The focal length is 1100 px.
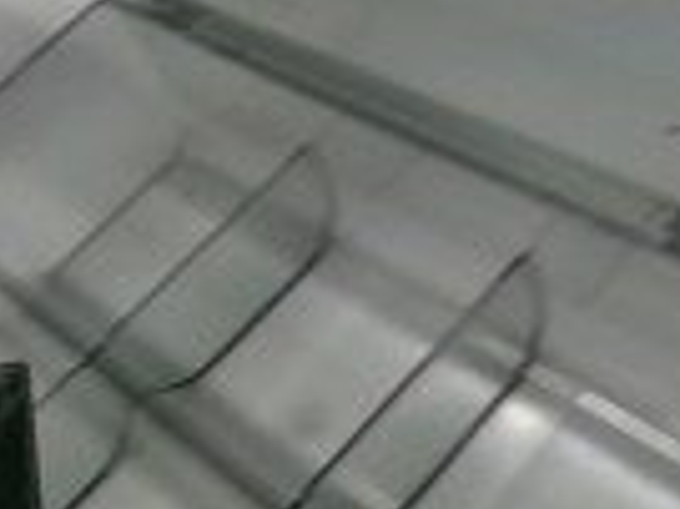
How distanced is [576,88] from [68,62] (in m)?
0.112

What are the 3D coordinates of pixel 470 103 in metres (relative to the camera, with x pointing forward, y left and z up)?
(0.256, -0.031, 0.035)

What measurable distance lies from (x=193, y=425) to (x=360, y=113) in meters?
0.071

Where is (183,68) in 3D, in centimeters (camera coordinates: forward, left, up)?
(24.7, 3.3, 4.0)

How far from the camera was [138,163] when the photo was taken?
0.273m

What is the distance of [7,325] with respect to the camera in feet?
0.855

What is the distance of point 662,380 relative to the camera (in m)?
0.184

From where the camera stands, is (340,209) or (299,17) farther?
(299,17)

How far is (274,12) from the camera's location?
0.309m

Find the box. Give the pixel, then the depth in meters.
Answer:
(350,446), 0.204 meters

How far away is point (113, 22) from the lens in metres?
0.252

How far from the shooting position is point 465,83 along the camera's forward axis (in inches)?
10.28

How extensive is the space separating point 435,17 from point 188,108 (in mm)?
66

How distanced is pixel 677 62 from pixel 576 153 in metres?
0.033

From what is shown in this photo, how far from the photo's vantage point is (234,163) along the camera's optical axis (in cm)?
26.9

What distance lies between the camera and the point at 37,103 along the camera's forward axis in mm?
247

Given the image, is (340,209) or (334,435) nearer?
(334,435)
